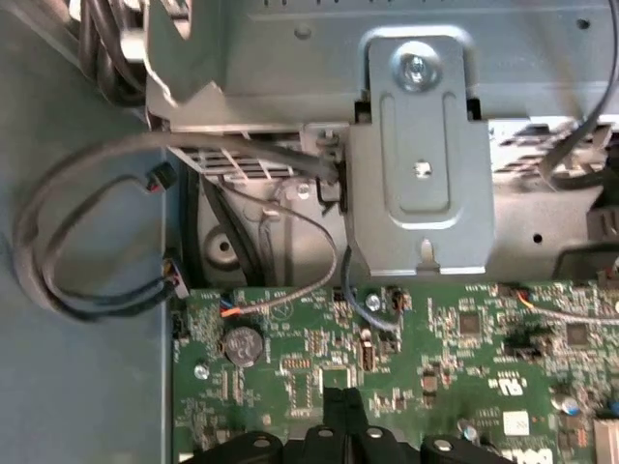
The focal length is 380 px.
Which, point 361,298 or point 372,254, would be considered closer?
point 372,254

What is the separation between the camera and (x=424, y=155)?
5.27 inches

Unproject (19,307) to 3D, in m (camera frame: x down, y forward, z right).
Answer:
(0.020, 0.109, -0.083)

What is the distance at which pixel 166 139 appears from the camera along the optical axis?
116mm

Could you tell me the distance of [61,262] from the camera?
0.123m

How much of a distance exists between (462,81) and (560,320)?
0.152m

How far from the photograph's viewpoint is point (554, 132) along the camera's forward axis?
0.150 m

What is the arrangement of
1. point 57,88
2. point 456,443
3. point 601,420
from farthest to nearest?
1. point 601,420
2. point 57,88
3. point 456,443

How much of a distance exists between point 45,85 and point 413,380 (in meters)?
0.210

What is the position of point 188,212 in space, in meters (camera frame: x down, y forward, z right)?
(-0.015, 0.233, -0.074)

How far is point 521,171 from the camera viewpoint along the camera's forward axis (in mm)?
219

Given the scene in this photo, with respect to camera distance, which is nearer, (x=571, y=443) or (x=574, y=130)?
(x=574, y=130)

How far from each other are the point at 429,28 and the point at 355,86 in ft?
0.115

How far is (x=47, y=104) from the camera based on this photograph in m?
0.123

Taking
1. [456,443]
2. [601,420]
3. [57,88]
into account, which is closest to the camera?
[456,443]

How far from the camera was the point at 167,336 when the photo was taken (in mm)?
210

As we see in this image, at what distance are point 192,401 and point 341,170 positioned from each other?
153 mm

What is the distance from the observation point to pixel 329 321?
0.213 m

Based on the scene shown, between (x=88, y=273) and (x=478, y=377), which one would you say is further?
(x=478, y=377)

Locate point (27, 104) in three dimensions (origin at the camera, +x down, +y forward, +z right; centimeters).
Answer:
(-4.0, 11.4, -8.5)

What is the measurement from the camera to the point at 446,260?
0.131m

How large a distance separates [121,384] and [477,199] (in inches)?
6.38

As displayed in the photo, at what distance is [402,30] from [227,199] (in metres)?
0.140
